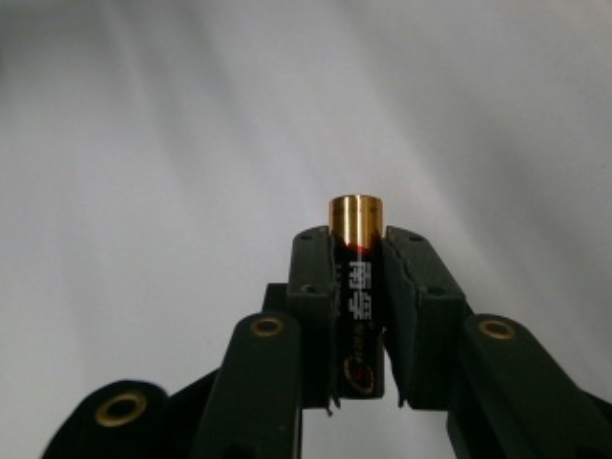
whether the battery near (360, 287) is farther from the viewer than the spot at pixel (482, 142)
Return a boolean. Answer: false
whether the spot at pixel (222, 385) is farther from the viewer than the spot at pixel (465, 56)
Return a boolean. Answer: false
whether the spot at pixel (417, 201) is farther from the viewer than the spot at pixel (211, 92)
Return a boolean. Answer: false
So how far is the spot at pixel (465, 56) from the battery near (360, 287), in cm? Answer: 13.7
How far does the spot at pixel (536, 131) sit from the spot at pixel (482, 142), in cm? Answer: 2.1
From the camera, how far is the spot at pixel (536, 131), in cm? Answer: 16.0
